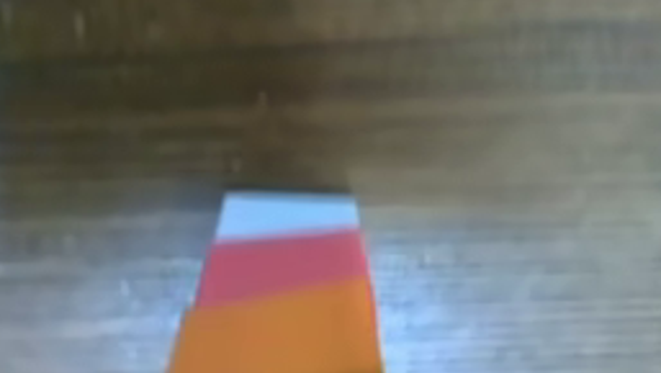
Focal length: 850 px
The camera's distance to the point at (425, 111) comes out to 16.3 centimetres.
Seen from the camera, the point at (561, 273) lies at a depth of 17.4 centimetres.
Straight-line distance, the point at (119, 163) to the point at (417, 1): 6.5 centimetres.
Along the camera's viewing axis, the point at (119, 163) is 16.4 centimetres out.
